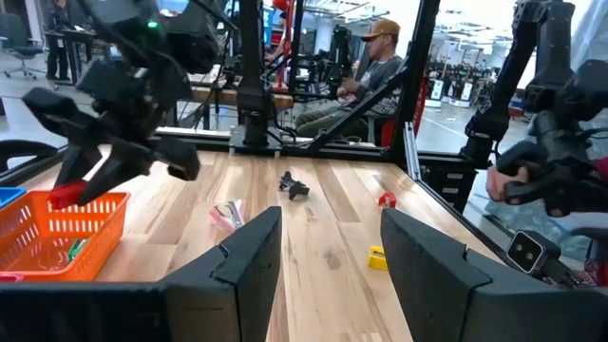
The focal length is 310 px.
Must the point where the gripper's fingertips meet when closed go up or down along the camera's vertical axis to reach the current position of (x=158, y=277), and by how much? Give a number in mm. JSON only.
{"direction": "down", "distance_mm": 95}

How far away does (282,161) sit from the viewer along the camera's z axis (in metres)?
0.725

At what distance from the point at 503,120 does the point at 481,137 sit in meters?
0.068

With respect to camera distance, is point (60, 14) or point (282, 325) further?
point (60, 14)

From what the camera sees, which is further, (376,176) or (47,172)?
(376,176)

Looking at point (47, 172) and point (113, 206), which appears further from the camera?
point (47, 172)

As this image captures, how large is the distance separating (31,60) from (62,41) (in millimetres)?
650

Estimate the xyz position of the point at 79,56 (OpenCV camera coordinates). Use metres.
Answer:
(-3.188, -1.649, 4.270)

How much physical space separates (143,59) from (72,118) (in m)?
0.101

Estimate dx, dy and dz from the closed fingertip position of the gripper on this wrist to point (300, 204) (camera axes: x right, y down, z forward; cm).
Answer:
(-2.0, 3.4, 42.7)

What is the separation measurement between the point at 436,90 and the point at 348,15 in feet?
5.489

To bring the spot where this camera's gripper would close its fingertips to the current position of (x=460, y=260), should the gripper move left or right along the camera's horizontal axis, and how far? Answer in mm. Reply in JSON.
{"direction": "right", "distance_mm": 24}

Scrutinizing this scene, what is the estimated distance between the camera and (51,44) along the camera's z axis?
166.03 inches

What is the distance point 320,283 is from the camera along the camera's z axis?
35.6 cm

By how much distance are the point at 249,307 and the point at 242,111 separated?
687mm

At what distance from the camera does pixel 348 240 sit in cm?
44.6

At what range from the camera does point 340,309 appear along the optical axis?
32.3 centimetres

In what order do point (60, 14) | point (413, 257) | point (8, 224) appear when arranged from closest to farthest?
point (413, 257), point (8, 224), point (60, 14)

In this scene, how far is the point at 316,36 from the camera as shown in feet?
10.266

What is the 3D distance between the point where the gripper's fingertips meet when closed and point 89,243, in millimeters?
281

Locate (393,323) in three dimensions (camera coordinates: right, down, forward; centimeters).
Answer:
(8.9, 15.3, 31.2)

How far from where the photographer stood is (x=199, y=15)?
43.9cm

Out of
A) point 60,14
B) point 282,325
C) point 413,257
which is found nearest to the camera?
point 413,257

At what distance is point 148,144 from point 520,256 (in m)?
0.498

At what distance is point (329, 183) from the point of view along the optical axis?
639mm

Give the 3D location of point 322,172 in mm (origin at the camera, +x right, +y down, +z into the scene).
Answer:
(36, -3, 694)

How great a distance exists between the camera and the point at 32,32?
4.280m
